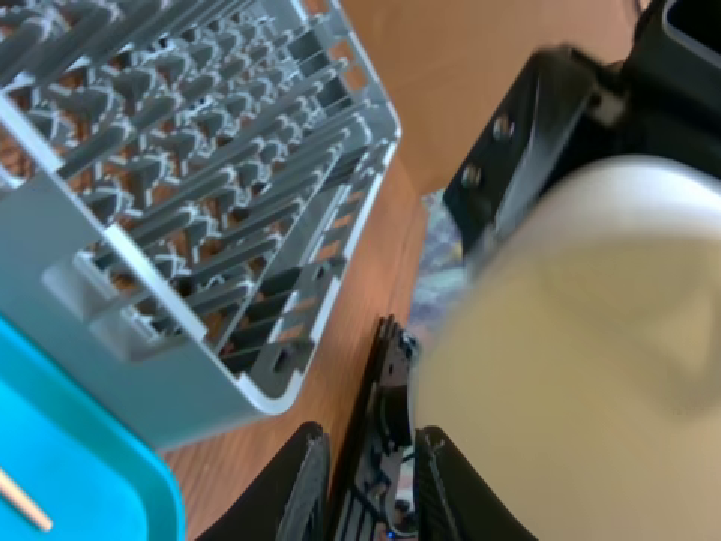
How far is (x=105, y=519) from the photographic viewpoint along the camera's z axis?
0.882 feet

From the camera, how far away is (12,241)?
0.219m

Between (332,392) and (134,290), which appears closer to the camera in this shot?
(134,290)

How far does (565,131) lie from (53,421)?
281mm

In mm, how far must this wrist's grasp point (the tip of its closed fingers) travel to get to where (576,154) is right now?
132

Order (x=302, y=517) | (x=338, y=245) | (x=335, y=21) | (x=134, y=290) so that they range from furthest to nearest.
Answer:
(x=335, y=21)
(x=338, y=245)
(x=134, y=290)
(x=302, y=517)

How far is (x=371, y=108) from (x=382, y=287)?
236 mm

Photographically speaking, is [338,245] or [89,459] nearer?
[89,459]

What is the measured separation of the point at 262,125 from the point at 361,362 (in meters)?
0.284

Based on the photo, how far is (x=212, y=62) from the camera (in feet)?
1.485

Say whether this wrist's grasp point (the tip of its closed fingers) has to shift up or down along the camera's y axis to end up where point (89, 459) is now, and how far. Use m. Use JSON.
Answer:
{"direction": "down", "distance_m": 0.070}

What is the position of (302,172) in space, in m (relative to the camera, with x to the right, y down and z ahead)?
(-0.055, -0.094, 0.468)

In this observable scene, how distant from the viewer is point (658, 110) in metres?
0.171

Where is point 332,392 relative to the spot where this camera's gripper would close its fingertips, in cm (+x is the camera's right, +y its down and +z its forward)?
(-2.9, 9.0, 40.1)

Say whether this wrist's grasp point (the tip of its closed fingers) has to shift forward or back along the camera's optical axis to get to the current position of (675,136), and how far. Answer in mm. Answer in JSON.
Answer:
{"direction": "forward", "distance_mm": 62}

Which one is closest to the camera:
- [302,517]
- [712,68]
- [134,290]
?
[302,517]

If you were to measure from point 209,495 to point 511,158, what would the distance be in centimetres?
30.4

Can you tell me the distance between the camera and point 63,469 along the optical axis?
258 millimetres

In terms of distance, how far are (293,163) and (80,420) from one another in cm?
33.0

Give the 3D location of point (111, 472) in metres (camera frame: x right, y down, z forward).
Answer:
(-0.142, 0.115, 0.279)

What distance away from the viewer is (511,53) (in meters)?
0.783

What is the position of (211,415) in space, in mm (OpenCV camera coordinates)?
(-80, 78, 264)

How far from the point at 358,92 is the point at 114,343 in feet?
1.563

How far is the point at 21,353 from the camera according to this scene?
0.247 m

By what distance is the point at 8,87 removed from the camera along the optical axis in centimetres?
28.4

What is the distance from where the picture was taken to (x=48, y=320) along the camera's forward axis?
0.242 metres

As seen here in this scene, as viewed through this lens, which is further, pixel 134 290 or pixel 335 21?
pixel 335 21
